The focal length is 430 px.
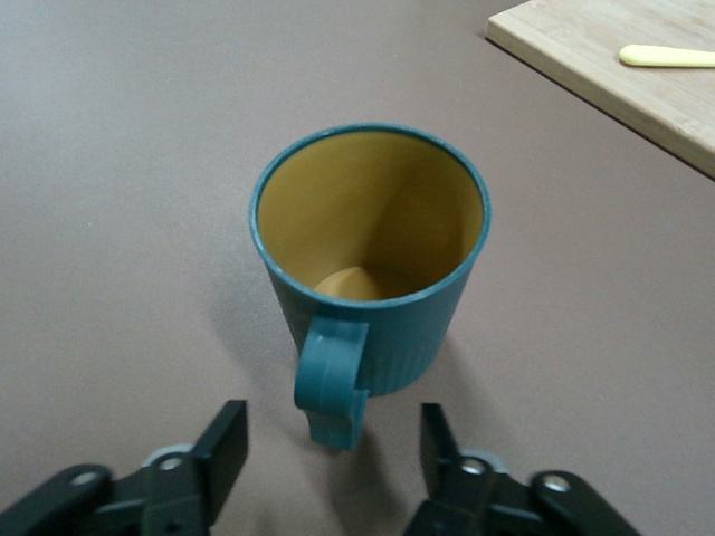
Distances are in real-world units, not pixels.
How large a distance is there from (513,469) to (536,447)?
15 millimetres

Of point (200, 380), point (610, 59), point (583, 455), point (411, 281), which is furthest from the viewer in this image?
point (610, 59)

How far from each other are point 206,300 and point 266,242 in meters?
0.100

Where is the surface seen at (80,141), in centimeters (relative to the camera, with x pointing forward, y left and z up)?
(31.3, 20.4, 9.6)

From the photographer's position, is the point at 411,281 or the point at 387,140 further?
the point at 411,281

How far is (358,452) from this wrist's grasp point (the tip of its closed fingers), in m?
0.036

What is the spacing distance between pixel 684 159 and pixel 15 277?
17.03 inches

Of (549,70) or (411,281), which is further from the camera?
(549,70)

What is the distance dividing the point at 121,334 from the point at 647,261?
297mm

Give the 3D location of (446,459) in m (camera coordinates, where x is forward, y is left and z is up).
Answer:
(0.119, -0.024, -0.051)

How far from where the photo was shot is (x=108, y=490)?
10.5 centimetres

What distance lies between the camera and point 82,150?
308mm

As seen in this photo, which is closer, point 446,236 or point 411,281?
point 446,236

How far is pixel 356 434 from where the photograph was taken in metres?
0.176

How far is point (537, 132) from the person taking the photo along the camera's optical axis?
0.314 metres

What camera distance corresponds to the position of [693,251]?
254 mm

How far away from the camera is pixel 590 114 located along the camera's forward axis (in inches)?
12.83

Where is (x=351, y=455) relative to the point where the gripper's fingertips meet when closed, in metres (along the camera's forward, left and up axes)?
(0.029, -0.006, -0.019)

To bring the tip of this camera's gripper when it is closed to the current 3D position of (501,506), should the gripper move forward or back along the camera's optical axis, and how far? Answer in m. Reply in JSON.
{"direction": "back", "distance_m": 0.061}

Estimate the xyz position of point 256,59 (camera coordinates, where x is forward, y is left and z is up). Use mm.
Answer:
(371, 90, 184)

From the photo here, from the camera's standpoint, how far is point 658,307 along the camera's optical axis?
233mm

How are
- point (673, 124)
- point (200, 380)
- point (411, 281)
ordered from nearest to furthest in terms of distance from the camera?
1. point (200, 380)
2. point (411, 281)
3. point (673, 124)

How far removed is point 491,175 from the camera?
0.290 m

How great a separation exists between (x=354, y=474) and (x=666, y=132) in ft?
0.997

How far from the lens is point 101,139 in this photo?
12.39 inches

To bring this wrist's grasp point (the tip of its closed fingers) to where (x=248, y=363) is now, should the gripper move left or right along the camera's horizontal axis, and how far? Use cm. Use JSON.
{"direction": "left", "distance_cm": 4.6}

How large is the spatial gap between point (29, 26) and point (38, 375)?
0.371 m
